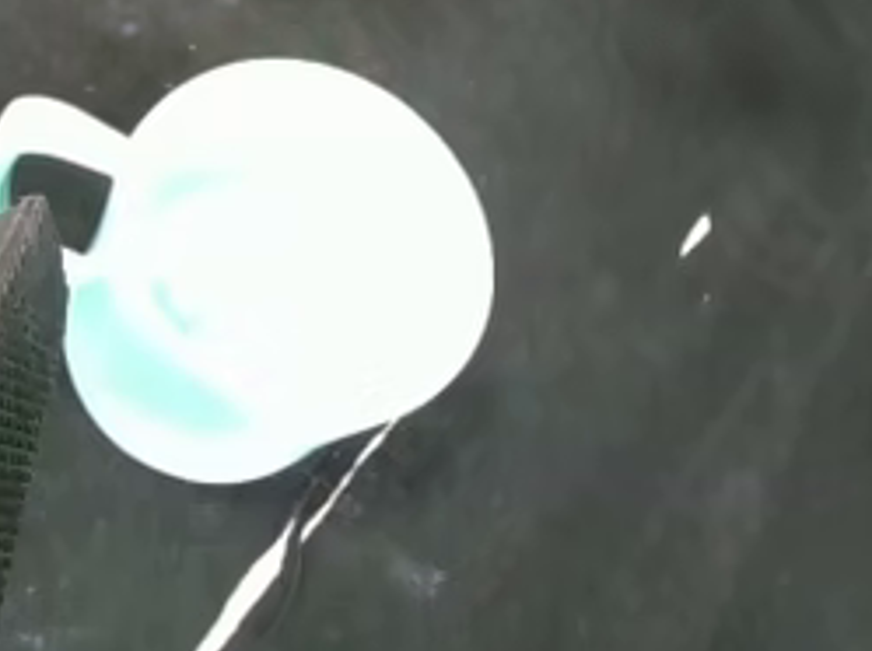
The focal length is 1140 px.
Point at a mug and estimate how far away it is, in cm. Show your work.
Position in the image: (271, 264)
Edges: (158, 105), (363, 427)
Apparent span = sqrt((363 - 158)^2 + (427 - 105)^2) = 382 px
Physical span ≈ 7.4 cm
Depth = focal length * physical span / apparent span = 1140 * 7.4 / 382 = 22.1 cm
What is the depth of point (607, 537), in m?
0.340
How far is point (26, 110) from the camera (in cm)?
21.8
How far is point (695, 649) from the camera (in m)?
0.339
